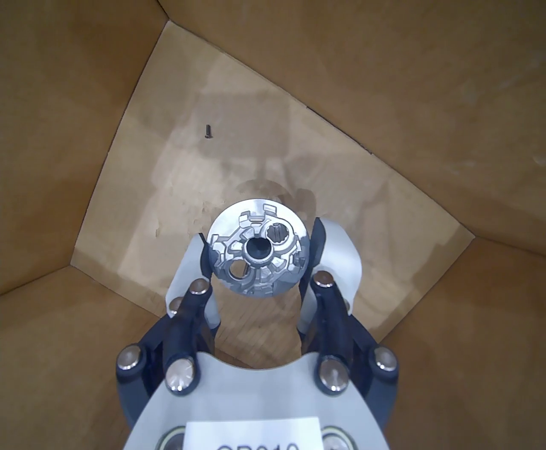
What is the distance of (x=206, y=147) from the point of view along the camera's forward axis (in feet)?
0.513

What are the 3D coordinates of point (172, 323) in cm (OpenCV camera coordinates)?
(-3.4, 3.6, 7.3)

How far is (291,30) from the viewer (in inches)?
3.52

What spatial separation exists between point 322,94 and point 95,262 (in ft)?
0.738

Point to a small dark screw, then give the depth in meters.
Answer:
(208, 131), 0.154 meters

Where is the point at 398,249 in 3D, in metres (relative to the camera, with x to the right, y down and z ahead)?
(0.108, 0.023, 0.167)

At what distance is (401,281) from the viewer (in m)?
0.172

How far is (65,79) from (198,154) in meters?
0.085

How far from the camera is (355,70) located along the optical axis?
0.088 m

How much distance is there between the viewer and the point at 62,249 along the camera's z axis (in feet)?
0.547

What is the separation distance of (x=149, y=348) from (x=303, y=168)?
14.0 centimetres

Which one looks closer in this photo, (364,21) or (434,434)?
(364,21)

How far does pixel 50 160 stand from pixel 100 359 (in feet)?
0.450

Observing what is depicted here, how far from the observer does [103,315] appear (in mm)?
158

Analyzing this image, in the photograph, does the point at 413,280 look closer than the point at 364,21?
No

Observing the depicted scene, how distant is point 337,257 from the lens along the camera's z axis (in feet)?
0.310

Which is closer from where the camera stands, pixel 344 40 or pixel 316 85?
pixel 344 40

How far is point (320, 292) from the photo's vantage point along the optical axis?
80mm
